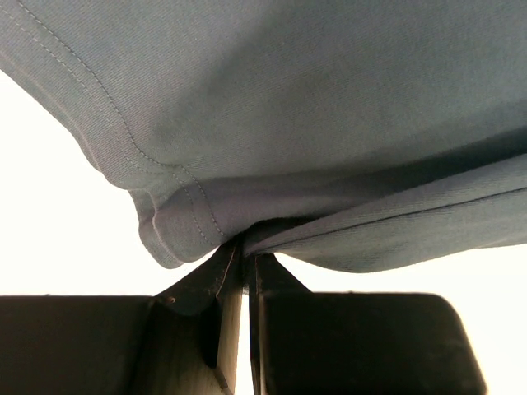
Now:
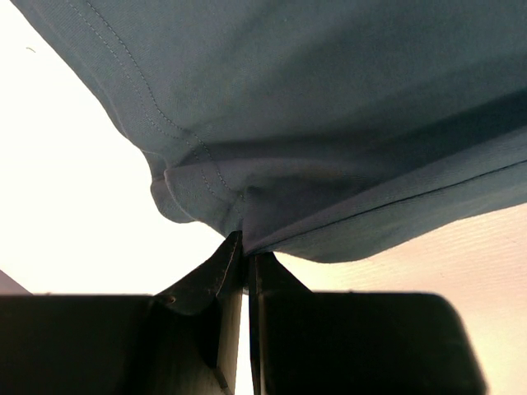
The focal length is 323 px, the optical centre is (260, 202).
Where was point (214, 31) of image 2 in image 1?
[198, 59]
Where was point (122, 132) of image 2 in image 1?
[99, 170]
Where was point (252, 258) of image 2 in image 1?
on the gripper
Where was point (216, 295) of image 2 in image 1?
on the gripper
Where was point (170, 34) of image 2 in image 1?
[146, 61]
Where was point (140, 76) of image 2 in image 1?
[115, 108]
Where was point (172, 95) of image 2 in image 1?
[153, 129]
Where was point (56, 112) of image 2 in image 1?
[22, 144]
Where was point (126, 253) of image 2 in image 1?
[116, 279]
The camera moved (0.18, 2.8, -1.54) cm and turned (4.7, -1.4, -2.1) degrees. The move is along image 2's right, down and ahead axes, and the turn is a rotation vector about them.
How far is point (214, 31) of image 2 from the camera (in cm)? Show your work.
Match in image 1: (198, 59)
Lens distortion: small
Corrected for the turn = (198, 59) rotated by (-4.7, 1.4, 2.1) degrees = (213, 88)
Shift in y = 88 - 31 = 57 px
Pixels from centre = 88 - 202 = -114 px
Depth = (focal length × move down - pixels from centre × move ahead) / shift = (323 × 2.8 - (-114) × (-1.54)) / 57 = (904.4 - 175.56) / 57 = 728.84 / 57 = 12.8 cm
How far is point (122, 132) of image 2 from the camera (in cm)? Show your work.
Match in image 1: (99, 170)
Lens distortion: small
Corrected for the turn = (99, 170) rotated by (-4.7, 1.4, 2.1) degrees = (110, 191)
Shift in y = 191 - 132 = 59 px
Pixels from centre = 191 - 202 = -11 px
Depth = (focal length × move down - pixels from centre × move ahead) / shift = (323 × 2.8 - (-11) × (-1.54)) / 59 = (904.4 - 16.94) / 59 = 887.46 / 59 = 15.0 cm
